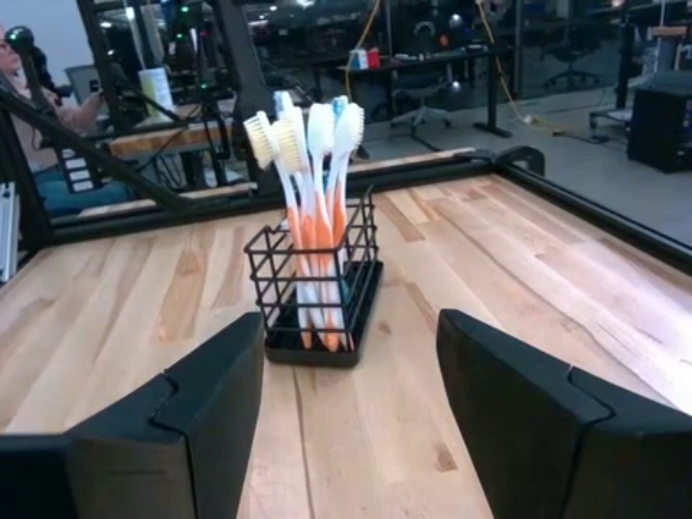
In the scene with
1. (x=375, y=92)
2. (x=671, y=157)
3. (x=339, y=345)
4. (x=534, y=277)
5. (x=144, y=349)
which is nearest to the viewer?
(x=339, y=345)

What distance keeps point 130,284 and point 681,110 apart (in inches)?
129.68

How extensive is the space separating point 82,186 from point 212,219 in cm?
128.1

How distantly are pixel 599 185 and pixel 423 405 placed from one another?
297.5 centimetres

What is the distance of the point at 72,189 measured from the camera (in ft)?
5.602

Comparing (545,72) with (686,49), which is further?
(545,72)

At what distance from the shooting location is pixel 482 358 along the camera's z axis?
8.4 centimetres

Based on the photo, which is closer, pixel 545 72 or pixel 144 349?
pixel 144 349

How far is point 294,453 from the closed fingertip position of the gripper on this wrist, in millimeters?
214

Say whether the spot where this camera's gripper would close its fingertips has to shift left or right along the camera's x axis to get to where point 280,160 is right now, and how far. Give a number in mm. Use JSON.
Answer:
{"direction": "left", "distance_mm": 44}

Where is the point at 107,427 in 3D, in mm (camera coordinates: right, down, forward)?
(-30, 21, 57)

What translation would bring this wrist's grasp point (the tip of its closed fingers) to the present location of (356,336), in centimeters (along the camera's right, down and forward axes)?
(0.5, 4.5, 26.9)

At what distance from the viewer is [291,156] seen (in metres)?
0.285

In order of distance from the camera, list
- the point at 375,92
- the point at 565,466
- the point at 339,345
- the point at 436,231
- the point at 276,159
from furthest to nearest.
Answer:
1. the point at 375,92
2. the point at 436,231
3. the point at 339,345
4. the point at 276,159
5. the point at 565,466

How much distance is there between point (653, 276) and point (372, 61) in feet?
11.729

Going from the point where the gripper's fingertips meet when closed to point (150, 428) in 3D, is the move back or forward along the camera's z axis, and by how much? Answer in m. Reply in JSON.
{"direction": "back", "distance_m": 0.052}

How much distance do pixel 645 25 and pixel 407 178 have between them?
3741mm

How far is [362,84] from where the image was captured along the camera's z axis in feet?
14.482

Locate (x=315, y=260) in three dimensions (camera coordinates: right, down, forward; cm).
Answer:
(-2.3, 0.0, 32.9)

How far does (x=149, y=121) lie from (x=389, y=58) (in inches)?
98.33

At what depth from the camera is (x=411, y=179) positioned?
0.758 meters

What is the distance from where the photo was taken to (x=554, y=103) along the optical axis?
474.0 centimetres

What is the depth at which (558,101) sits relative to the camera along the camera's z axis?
473.7cm

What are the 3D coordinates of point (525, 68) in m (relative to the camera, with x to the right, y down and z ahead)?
(1.713, -1.835, 4.557)

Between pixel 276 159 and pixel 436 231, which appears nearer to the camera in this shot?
pixel 276 159

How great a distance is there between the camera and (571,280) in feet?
1.468

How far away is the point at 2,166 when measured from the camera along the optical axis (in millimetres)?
626
